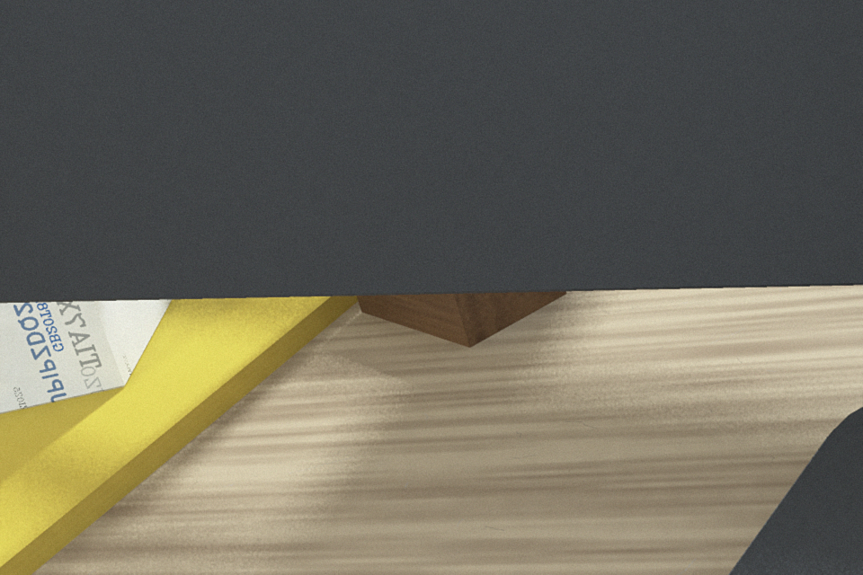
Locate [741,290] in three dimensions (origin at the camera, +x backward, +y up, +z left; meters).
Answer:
(-0.566, -0.001, -0.089)

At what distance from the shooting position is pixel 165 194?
17.37 inches

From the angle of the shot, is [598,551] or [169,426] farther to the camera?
[169,426]

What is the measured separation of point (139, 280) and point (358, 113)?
0.09 meters

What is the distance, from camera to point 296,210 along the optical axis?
0.42 m

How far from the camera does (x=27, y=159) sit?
0.46 m

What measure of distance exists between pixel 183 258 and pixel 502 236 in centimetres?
8.7

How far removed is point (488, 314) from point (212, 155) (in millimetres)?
173

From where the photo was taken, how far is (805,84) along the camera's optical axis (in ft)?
1.13

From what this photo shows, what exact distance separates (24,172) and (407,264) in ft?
0.34

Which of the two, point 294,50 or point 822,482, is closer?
point 294,50

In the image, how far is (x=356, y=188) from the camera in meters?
0.41

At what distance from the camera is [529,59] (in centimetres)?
37.4

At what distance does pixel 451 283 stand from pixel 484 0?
65mm

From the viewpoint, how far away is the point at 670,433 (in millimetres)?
499

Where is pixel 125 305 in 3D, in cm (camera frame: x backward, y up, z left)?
(-62.5, -0.6, 9.7)

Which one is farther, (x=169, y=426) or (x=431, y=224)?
(x=169, y=426)

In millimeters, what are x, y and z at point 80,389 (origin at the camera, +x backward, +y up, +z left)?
(-612, -32, 108)

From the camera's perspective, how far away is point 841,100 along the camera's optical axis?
13.52 inches

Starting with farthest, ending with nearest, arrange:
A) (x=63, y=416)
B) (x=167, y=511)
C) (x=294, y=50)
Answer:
(x=63, y=416) > (x=167, y=511) > (x=294, y=50)

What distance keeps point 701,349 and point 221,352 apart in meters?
0.16

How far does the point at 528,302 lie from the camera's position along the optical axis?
1.943 ft

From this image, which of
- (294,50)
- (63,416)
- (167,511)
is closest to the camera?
(294,50)
